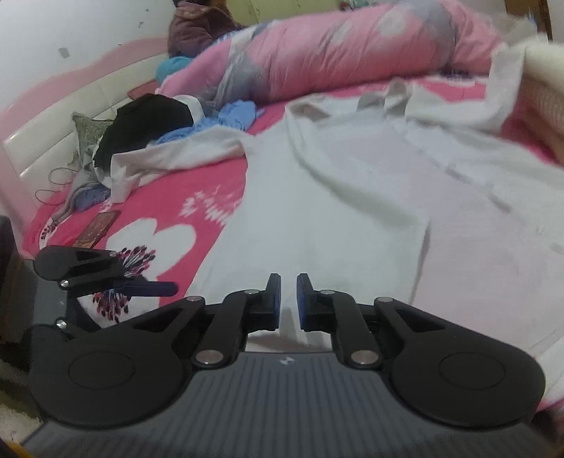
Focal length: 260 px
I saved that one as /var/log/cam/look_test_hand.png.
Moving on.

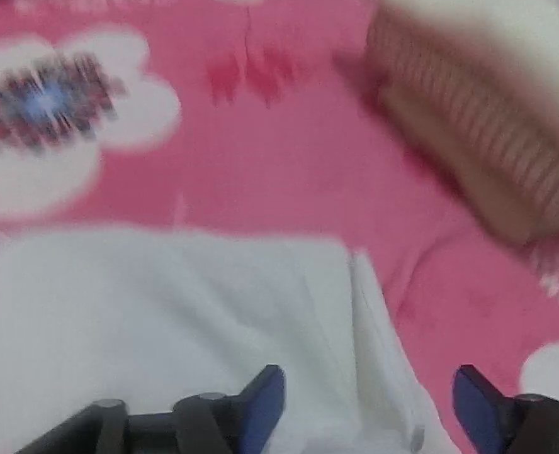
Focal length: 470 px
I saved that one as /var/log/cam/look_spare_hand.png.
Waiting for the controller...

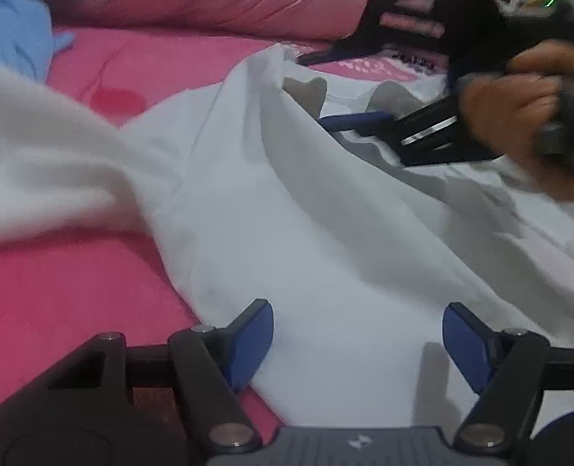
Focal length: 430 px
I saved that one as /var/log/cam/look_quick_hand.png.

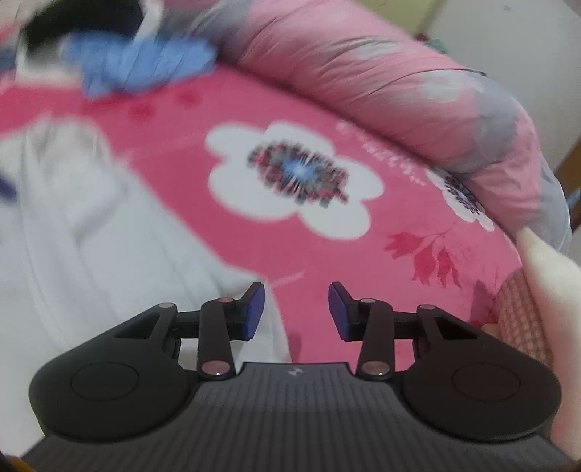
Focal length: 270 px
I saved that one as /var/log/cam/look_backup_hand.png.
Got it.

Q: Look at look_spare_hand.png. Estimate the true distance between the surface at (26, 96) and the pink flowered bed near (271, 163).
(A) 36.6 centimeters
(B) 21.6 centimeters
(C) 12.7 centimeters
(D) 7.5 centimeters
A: B
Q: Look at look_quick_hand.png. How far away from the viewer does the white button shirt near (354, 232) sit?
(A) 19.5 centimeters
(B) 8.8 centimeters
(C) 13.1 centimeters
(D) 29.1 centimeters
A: A
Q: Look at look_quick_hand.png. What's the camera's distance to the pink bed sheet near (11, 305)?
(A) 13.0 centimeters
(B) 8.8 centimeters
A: A
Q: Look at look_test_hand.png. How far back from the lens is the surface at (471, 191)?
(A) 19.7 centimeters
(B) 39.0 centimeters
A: A
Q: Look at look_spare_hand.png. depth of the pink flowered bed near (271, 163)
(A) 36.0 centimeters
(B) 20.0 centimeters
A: A
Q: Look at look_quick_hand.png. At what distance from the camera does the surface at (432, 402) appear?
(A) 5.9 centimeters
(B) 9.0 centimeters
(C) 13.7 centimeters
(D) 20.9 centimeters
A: C
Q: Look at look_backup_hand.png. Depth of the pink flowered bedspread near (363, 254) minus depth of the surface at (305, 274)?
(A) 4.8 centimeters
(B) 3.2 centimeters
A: A
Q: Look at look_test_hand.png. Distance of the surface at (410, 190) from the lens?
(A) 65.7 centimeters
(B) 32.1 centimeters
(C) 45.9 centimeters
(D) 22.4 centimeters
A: D
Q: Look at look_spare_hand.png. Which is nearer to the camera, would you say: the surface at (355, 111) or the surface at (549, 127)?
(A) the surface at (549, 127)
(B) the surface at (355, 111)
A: A
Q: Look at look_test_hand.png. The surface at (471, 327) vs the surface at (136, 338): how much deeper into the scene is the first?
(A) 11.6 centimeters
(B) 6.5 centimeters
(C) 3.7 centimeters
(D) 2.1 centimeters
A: B
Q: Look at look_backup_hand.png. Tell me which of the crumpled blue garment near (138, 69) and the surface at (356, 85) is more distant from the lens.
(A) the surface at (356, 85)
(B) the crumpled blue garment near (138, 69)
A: A
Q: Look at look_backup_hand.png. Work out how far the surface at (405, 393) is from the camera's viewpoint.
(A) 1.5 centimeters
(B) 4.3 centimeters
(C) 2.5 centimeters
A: B
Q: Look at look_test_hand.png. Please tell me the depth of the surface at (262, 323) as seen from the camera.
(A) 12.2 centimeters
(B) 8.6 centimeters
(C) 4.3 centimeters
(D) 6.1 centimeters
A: B
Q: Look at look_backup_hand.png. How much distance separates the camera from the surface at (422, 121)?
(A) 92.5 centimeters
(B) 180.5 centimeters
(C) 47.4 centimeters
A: C
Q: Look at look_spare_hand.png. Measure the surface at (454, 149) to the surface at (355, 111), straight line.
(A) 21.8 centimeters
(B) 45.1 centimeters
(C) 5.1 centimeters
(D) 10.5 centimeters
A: D
